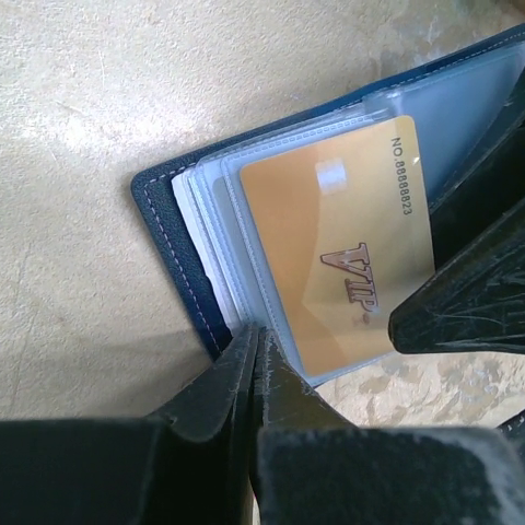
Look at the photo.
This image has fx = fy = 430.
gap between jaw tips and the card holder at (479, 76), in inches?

4.5 inches

